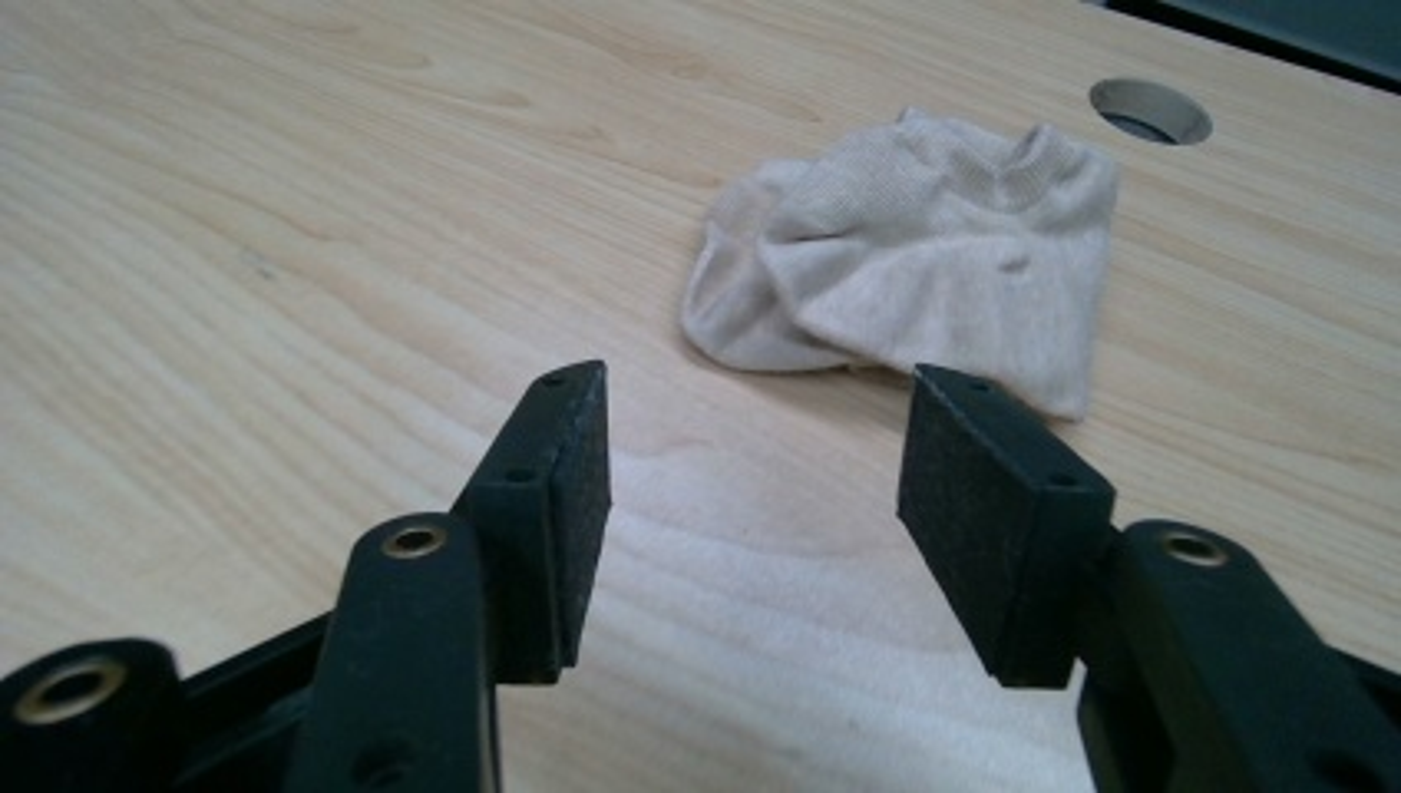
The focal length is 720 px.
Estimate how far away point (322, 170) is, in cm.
24.1
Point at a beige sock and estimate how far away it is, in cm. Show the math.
Pixel: (916, 256)
Endpoints: (707, 220), (1103, 279)
Size in pixels = sqrt((1103 - 707)**2 + (279 - 220)**2) = 400 px
Physical size ~ 11.4 cm
Distance from the camera = focal length * physical size / size in pixels = 720 * 11.4 / 400 = 20.5 cm
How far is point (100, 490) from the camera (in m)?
0.166
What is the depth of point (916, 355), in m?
0.181
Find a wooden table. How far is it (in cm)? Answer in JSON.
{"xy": [249, 249], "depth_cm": 21.6}
